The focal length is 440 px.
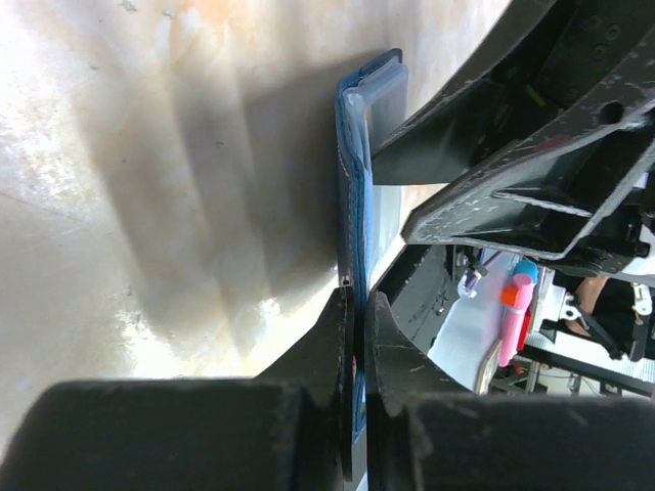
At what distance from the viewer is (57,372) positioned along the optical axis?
0.386ft

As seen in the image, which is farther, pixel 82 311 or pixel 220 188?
pixel 220 188

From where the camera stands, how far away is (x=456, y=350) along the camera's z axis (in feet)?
1.82

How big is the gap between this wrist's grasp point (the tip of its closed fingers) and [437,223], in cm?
4.1

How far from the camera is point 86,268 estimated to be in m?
0.12

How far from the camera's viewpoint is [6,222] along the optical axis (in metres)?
0.10

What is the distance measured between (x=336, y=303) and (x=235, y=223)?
0.05 m

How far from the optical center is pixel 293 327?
21.1 centimetres

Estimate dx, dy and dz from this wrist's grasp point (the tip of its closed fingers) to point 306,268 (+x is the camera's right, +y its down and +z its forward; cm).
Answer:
(-2.0, -0.9, 5.9)

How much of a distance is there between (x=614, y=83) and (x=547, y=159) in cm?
3.4

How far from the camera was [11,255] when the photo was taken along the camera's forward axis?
0.10m

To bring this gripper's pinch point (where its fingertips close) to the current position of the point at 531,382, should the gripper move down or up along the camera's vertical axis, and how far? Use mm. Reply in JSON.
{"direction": "down", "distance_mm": 1631}

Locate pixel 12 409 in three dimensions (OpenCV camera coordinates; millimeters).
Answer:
(-75, 39, 110)

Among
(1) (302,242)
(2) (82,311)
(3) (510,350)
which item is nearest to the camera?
(2) (82,311)

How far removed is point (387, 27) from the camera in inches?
8.59

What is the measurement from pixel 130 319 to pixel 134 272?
0.01 meters

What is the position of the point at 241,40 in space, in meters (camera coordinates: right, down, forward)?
(-0.027, -0.065, 0.142)

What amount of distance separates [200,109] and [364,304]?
0.250 feet

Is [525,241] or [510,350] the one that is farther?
[510,350]

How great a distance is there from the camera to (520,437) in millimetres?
30

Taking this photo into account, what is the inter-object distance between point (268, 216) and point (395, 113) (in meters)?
0.09

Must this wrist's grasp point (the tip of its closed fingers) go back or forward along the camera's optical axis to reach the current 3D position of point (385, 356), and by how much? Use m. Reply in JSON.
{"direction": "back", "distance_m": 0.061}

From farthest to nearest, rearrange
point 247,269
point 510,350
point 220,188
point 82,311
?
1. point 510,350
2. point 247,269
3. point 220,188
4. point 82,311

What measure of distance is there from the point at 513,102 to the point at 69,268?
17.8cm

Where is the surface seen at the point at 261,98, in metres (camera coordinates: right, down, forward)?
(-0.023, -0.051, 0.156)

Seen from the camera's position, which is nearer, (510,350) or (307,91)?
(307,91)

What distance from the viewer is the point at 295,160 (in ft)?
0.59
